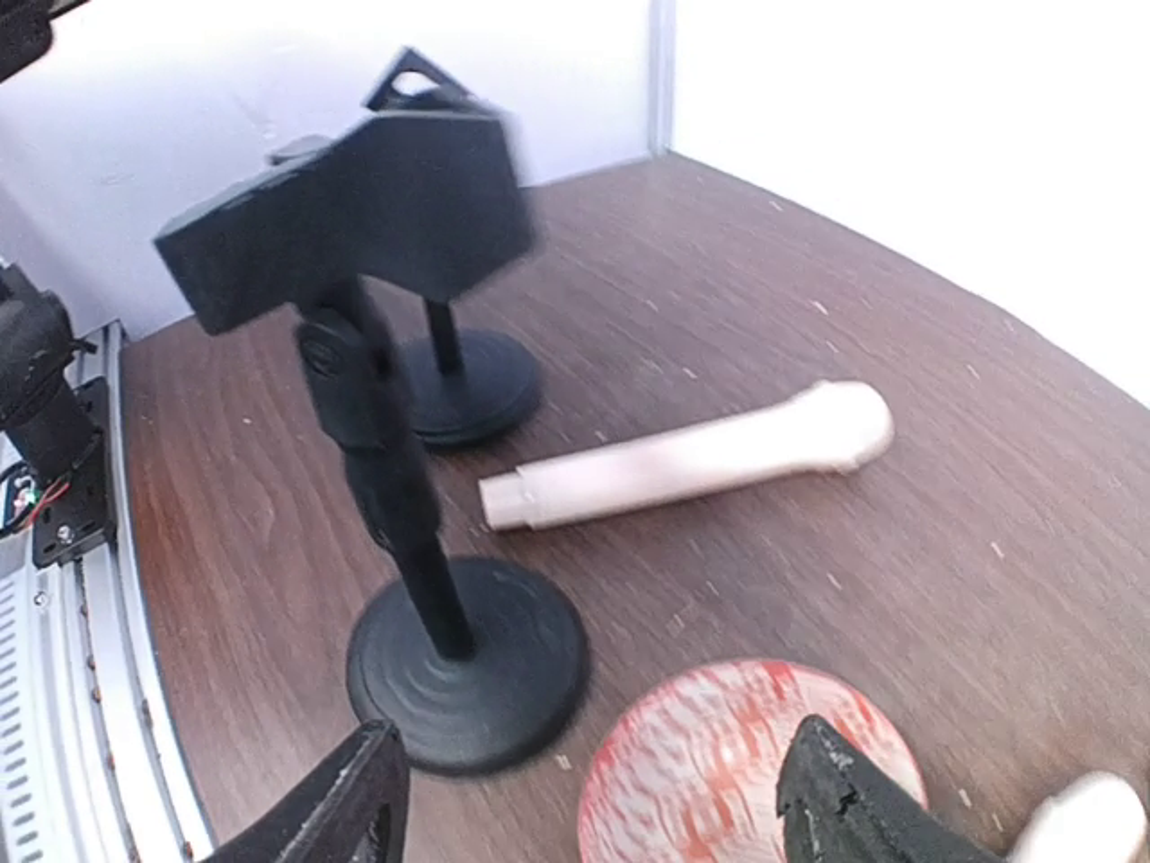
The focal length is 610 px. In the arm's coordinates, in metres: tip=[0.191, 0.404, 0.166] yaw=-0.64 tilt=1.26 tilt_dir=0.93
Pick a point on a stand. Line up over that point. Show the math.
Stand: pixel (473, 376)
Going straight down, the gripper lands at: (600, 847)
Gap right in the picture ≈ -0.075 m
Gap up in the picture ≈ 0.276 m
Picture right, in the arm's axes = (cos(yaw), sin(yaw)) = (cos(-0.64), sin(-0.64)) = (0.802, -0.597)
Picture up, in the arm's axes = (-sin(yaw), cos(yaw)) = (0.597, 0.802)
Move = gap right · picture right + gap up · picture up = -0.075 · (0.802, -0.597) + 0.276 · (0.597, 0.802) = (0.105, 0.266) m
New position = tip + move = (0.191, 0.404) + (0.105, 0.266) = (0.296, 0.670) m
Length of the move = √(0.105² + 0.266²) = 0.286 m
Lined up to begin with (within 0.02 m)? 0.286 ≥ 0.02, so no
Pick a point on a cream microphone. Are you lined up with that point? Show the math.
Cream microphone: pixel (836, 427)
Going straight down, the gripper lands at: (600, 847)
Gap right in the picture ≈ 0.134 m
Gap up in the picture ≈ 0.202 m
Picture right, in the arm's axes = (cos(yaw), sin(yaw)) = (cos(-0.64), sin(-0.64)) = (0.802, -0.597)
Picture up, in the arm's axes = (-sin(yaw), cos(yaw)) = (0.597, 0.802)
Move = gap right · picture right + gap up · picture up = 0.134 · (0.802, -0.597) + 0.202 · (0.597, 0.802) = (0.228, 0.082) m
New position = tip + move = (0.191, 0.404) + (0.228, 0.082) = (0.419, 0.486) m
Length of the move = √(0.228² + 0.082²) = 0.242 m
Lined up (within 0.02 m)? 0.242 ≥ 0.02, so no
